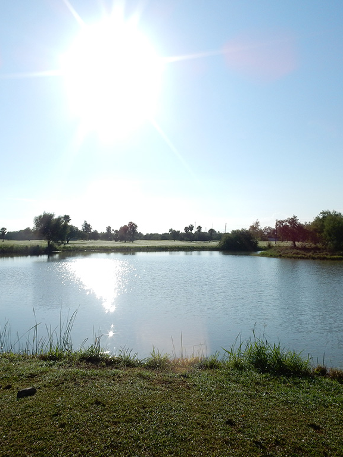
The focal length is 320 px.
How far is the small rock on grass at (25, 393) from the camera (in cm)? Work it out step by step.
Endpoints: (16, 395), (36, 390)
Physical size ~ 33.5 cm
Size in pixels = sqrt((36 - 16)**2 + (395 - 390)**2) = 21 px
Distance from the camera = focal length * physical size / size in pixels = 320 * 33.5 / 21 = 510.5 cm
